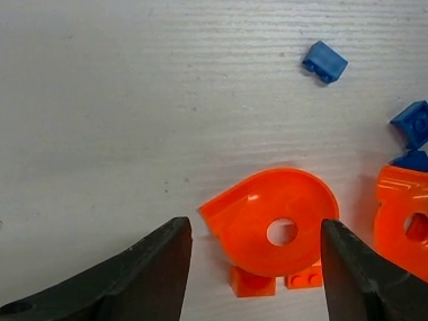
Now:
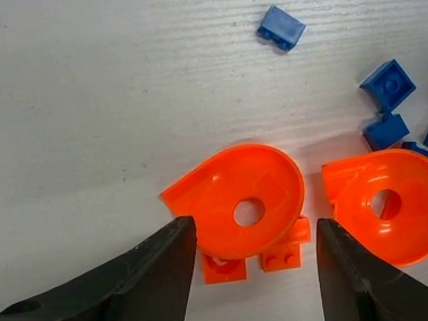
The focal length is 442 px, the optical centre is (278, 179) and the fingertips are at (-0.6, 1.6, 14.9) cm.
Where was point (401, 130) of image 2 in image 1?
[425, 166]
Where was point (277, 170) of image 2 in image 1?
[311, 194]
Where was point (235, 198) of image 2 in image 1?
[269, 218]
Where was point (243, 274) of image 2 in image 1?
[273, 290]
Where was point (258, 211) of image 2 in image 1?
[291, 232]
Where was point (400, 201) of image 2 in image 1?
out of view
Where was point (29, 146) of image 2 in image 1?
[80, 152]
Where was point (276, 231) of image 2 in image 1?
[306, 252]
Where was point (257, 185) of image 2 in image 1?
[291, 207]
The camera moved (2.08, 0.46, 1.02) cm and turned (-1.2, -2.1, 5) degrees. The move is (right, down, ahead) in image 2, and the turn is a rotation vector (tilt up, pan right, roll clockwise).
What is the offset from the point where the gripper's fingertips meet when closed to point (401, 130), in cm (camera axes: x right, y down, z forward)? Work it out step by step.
Match in image 1: (425, 166)
Lens distortion: small
Corrected for the turn = (425, 166) rotated by (1.2, 2.1, -5) degrees = (441, 143)
Shift in x = 441 − 401 = 40 px
Pixels from centre = 441 − 278 = 163 px
Depth = (focal length × move right − pixels from centre × move ahead) / shift = (442 × 2.08 − 163 × 1.02) / 40 = (919.36 − 166.26) / 40 = 753.1 / 40 = 18.8 cm
Right of the camera = (x − centre x) × depth / focal length = (401 − 278) × 18.8 / 442 = 5.2 cm
Down from the camera = (y − centre y) × depth / focal length = (130 − 179) × 18.8 / 442 = -2.1 cm
From the fingertips = (right, down, depth) − fingertips = (5.2, -2.1, 18.8) − (-0.6, 1.6, 14.9) = (5.8, -3.7, 3.9) cm
Is that point where the fingertips would close? no
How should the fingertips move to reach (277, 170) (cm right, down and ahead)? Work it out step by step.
Match in image 1: (311, 194)
Lens distortion: small
Corrected for the turn = (311, 194) rotated by (1.2, 2.1, -5) degrees = (328, 181)
Shift in x = 328 − 277 = 51 px
Pixels from centre = 328 − 278 = 50 px
Depth = (focal length × move right − pixels from centre × move ahead) / shift = (442 × 2.08 − 50 × 1.02) / 51 = (919.36 − 51) / 51 = 868.36 / 51 = 17.0 cm
Right of the camera = (x − centre x) × depth / focal length = (277 − 278) × 17.0 / 442 = 0.0 cm
Down from the camera = (y − centre y) × depth / focal length = (170 − 179) × 17.0 / 442 = -0.3 cm
From the fingertips = (right, down, depth) − fingertips = (0.0, -0.3, 17.0) − (-0.6, 1.6, 14.9) = (0.6, -1.9, 2.1) cm
Is that point where the fingertips would close? no
